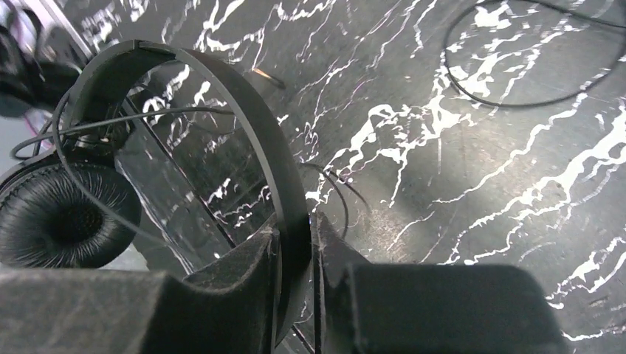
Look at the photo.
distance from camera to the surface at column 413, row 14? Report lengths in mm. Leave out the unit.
270
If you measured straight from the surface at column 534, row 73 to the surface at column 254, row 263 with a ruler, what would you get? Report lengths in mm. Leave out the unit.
264
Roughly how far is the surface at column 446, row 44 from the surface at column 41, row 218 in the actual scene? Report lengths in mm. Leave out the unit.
298
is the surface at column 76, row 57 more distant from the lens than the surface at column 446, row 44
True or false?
True
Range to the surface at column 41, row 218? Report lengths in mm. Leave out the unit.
160
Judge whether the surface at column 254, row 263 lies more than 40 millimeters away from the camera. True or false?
True
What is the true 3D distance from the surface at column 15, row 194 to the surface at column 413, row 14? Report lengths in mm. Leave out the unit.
297
